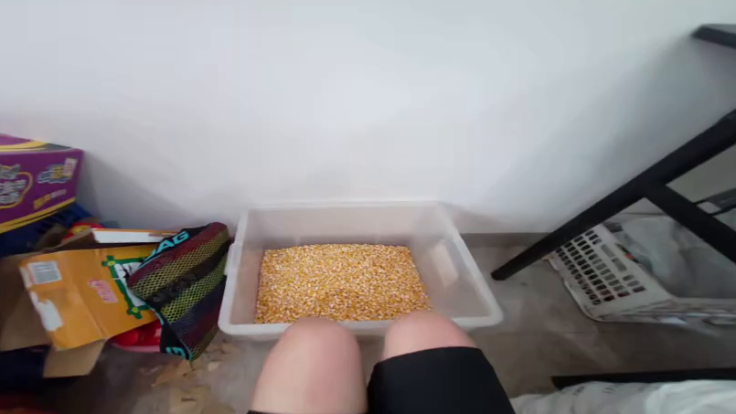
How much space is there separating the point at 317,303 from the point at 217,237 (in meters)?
0.329

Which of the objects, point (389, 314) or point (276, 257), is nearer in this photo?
point (389, 314)

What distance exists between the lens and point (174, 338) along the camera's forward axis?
0.475 m

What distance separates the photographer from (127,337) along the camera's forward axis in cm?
43.3

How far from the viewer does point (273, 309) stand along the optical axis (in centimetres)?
67.8

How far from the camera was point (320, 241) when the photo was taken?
86.8cm

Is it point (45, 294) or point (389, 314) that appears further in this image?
point (389, 314)

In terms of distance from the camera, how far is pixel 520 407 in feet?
2.104

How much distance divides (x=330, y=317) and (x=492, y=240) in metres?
0.679

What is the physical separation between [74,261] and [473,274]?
740mm

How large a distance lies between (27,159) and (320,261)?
2.116 ft

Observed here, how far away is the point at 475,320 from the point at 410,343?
23.0cm

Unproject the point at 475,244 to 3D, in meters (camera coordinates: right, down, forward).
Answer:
(0.367, 0.178, 1.098)

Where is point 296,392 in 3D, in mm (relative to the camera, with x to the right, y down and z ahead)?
(-80, 275, 300)

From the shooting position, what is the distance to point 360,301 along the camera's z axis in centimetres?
70.9

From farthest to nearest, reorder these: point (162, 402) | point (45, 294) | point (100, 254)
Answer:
point (162, 402), point (100, 254), point (45, 294)

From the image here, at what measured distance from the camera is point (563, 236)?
75.1cm

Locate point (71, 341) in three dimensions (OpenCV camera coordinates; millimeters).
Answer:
(-448, 271, 354)

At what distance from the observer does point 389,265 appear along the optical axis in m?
0.865

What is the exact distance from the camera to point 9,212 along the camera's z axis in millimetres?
334

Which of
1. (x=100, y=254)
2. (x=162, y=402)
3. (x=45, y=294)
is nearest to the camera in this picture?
(x=45, y=294)

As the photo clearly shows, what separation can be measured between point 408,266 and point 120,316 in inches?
28.21

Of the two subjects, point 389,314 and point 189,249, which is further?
point 389,314
